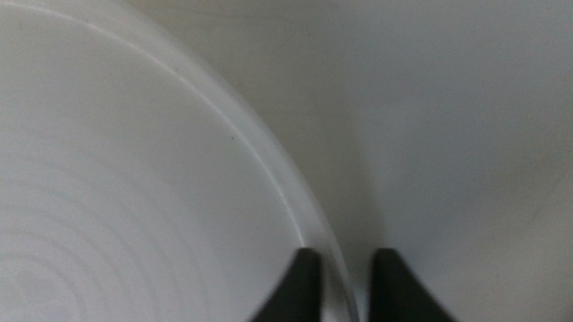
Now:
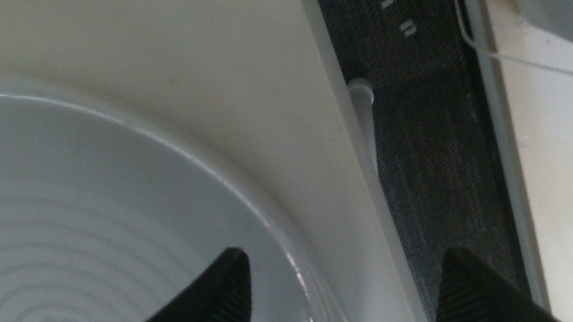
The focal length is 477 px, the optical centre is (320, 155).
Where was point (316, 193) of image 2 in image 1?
out of view
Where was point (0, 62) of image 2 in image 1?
out of view
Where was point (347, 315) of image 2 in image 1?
out of view
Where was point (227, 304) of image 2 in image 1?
on the gripper
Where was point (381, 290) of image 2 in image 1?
out of view
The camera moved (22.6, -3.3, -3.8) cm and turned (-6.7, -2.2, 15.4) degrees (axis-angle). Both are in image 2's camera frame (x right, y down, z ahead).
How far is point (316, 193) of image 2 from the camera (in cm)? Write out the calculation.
Same point in image 1: out of view, so can't triangulate
Depth ~ 14.8 cm
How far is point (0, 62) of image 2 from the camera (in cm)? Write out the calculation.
Same point in image 1: out of view, so can't triangulate
Depth ~ 13.7 cm
